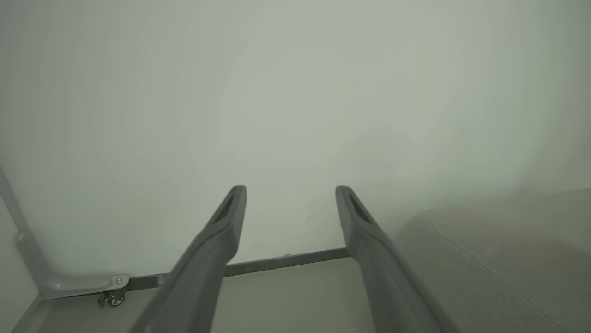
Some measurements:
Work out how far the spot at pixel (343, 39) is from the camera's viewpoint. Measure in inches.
I'd say 21.8 in.
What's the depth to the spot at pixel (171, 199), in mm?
602 mm or so.
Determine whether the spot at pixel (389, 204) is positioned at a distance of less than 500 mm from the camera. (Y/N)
N
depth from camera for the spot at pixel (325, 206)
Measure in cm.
75.6 cm.
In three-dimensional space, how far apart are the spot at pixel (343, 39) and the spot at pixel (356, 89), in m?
0.130 m or so.
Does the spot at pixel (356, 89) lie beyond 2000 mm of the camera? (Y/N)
N
